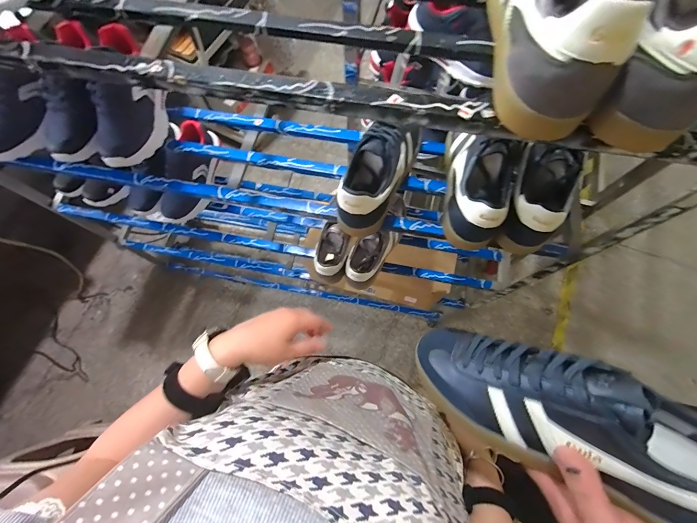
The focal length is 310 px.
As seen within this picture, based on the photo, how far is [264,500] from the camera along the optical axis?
0.177 meters

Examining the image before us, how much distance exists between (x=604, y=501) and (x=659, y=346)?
66.04 inches

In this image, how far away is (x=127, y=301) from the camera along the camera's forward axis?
138.8 cm

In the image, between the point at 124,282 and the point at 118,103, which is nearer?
the point at 118,103

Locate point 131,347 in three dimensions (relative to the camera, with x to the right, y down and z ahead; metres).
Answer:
(-0.923, 0.363, 1.328)

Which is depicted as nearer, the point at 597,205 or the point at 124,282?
the point at 597,205

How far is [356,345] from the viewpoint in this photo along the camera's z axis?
4.432 feet

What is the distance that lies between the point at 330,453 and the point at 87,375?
5.067ft

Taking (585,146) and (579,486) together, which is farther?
(585,146)

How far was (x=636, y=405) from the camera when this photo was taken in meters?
0.218

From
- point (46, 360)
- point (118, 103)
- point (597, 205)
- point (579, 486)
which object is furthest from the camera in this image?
point (46, 360)

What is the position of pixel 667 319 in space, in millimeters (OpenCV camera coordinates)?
(1421, 260, 1393)

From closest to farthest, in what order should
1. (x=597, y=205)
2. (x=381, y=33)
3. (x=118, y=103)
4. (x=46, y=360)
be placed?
(x=381, y=33) < (x=118, y=103) < (x=597, y=205) < (x=46, y=360)

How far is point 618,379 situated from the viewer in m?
0.237

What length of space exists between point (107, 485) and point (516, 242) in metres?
0.517

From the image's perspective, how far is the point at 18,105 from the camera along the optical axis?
0.555 m

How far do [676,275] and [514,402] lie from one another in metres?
1.715

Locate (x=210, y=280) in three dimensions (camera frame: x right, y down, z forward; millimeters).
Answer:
(-608, 84, 1373)

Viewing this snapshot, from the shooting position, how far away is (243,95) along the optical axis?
0.314 meters

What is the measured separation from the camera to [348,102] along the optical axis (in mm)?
296

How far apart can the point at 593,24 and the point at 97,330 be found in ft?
5.765

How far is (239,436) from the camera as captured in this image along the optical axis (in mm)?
207

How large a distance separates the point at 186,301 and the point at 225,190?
99.4cm
